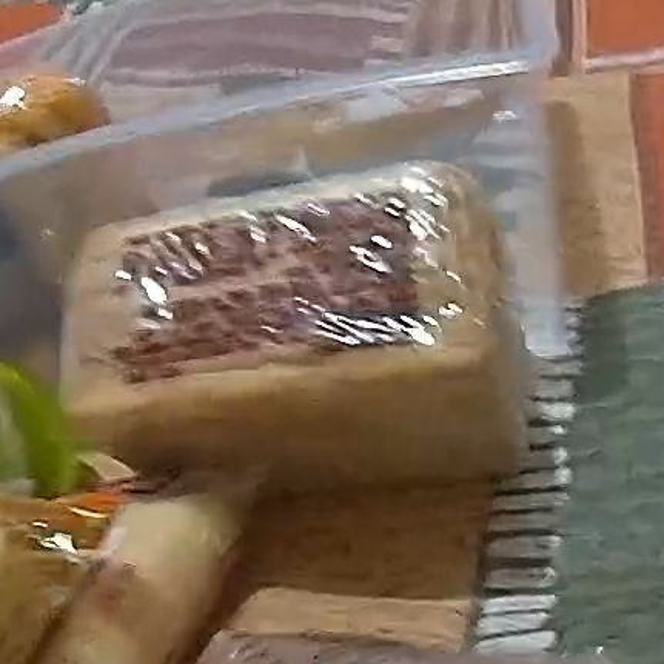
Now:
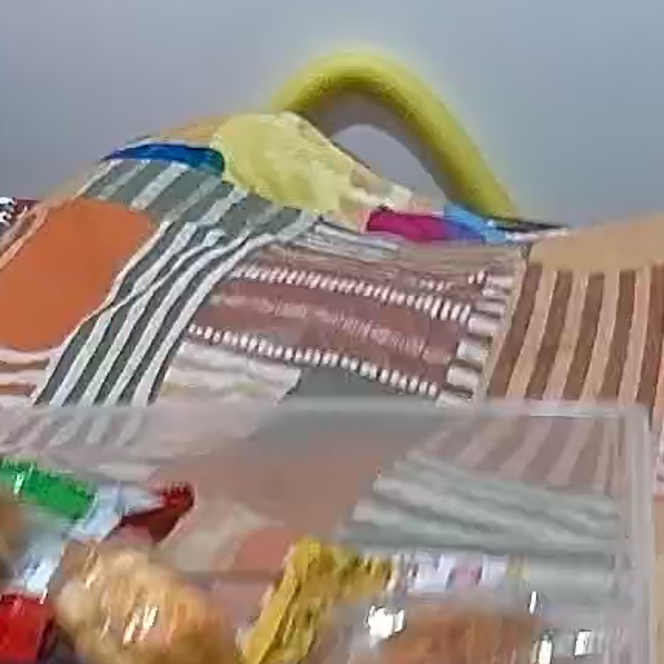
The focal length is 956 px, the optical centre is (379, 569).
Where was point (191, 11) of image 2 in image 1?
out of view
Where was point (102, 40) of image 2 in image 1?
out of view
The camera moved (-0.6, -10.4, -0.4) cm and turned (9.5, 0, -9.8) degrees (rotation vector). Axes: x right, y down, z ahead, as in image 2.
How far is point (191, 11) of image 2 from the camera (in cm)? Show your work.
Same point in image 1: out of view, so can't triangulate
Estimated depth: about 141.5 cm
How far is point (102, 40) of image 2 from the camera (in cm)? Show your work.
Same point in image 1: out of view, so can't triangulate
Estimated depth: about 146.6 cm
